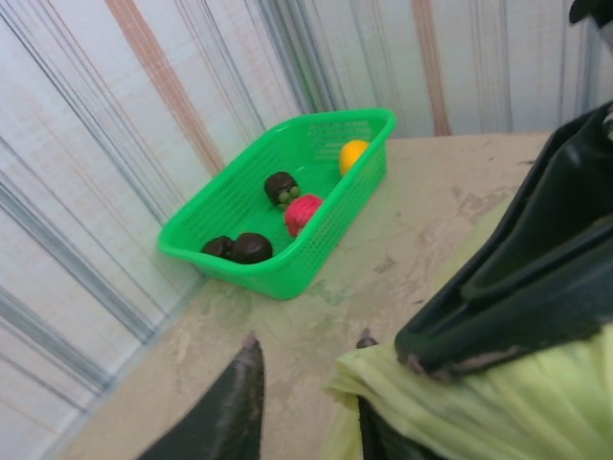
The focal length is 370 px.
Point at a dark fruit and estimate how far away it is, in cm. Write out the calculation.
Pixel: (252, 248)
Opposite edges: (233, 248), (272, 248)
Size in the image = 272 − 233 = 39 px
Real size ≈ 5.5 cm
Depth = focal length × real size ÷ size in the image = 370 × 5.5 ÷ 39 = 52.2 cm
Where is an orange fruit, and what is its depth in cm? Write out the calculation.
Pixel: (351, 149)
Opposite edges: (339, 166), (361, 139)
Size in the image = √((361 − 339)² + (166 − 139)²) = 35 px
Real size ≈ 5.8 cm
Depth = focal length × real size ÷ size in the image = 370 × 5.8 ÷ 35 = 61.3 cm
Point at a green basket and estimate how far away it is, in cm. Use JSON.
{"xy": [303, 146], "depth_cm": 73.2}
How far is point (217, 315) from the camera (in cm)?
52.2
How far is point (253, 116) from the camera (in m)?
0.703
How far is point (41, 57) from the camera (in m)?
0.436
